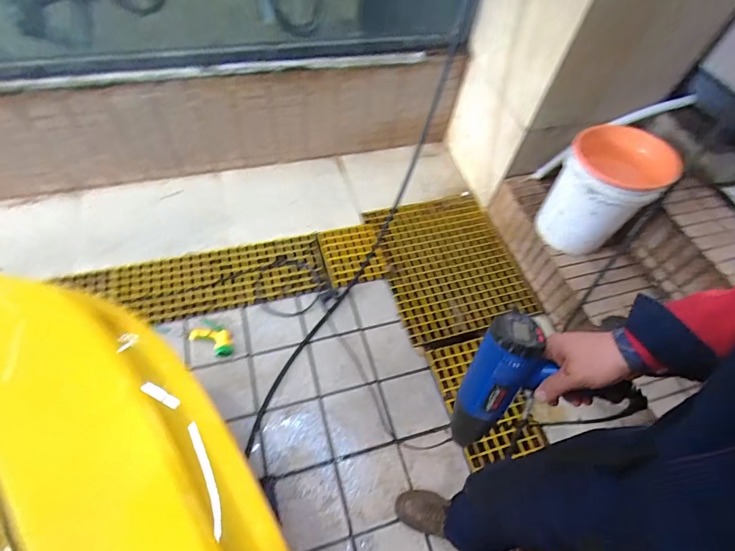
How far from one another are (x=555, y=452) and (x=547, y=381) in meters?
0.288

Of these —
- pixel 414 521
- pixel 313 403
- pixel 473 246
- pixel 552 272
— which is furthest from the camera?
pixel 473 246

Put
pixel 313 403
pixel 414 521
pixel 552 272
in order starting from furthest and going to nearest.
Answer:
pixel 552 272, pixel 313 403, pixel 414 521

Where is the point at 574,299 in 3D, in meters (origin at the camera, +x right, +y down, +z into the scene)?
(0.742, 0.088, 1.397)

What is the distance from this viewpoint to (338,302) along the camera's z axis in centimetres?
155.9

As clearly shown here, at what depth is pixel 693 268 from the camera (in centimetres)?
132.0

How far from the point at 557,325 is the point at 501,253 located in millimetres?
392

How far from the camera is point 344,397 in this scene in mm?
1356

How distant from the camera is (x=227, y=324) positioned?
4.803 ft

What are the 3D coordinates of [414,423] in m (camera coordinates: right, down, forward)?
(0.161, 0.504, 1.323)

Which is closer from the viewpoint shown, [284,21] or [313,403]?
[313,403]

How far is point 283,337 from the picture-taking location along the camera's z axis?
4.796ft

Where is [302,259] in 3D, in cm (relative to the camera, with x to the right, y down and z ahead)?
(-28.0, -7.1, 168.7)

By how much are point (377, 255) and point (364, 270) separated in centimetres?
9.8

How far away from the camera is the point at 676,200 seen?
4.407ft

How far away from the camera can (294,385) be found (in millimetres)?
1377

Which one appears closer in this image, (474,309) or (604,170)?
(604,170)

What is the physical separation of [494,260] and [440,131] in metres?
0.728

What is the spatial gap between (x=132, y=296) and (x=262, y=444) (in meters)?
0.817

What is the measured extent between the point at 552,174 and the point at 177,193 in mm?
1712

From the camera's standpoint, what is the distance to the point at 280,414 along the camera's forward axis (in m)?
1.323

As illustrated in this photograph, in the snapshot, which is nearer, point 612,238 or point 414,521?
point 414,521

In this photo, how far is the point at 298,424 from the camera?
130.4cm
